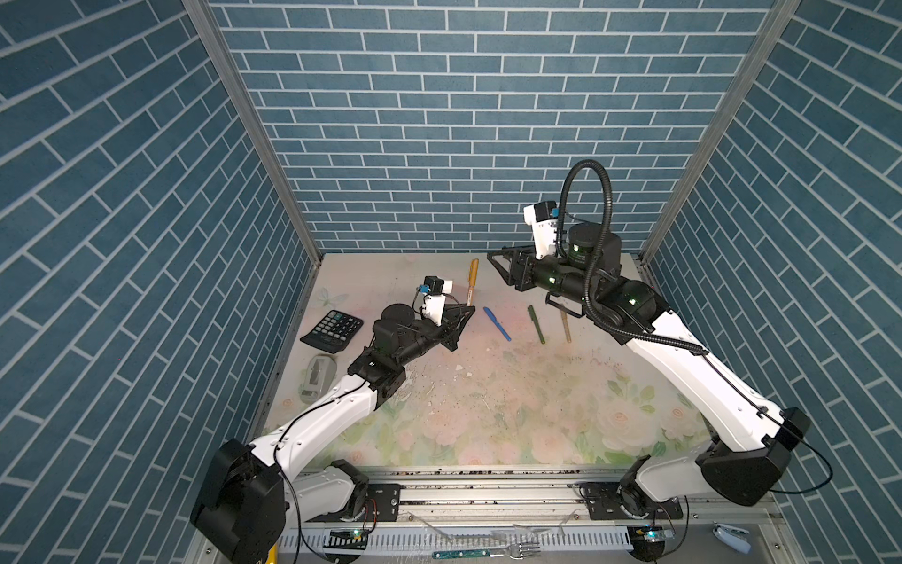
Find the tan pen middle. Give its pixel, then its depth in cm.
(563, 310), 55.0 cm
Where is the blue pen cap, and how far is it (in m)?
(489, 313), 1.078 m
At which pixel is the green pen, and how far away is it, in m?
(532, 313), 1.073 m
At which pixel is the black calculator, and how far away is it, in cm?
(333, 333), 100.7 cm
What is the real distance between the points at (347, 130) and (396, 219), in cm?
31.1
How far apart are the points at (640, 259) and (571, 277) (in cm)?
88.1
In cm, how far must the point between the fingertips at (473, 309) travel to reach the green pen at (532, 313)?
37.8
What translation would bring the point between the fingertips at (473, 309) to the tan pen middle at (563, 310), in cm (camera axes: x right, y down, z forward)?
14.1, -0.9, -19.7
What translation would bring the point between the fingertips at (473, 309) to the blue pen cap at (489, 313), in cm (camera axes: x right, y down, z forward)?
5.4, 3.4, 33.1
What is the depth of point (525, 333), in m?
1.04
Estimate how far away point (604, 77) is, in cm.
81.9
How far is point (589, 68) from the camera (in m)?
0.81
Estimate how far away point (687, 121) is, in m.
0.91
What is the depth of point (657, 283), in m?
1.23
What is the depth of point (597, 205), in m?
1.11
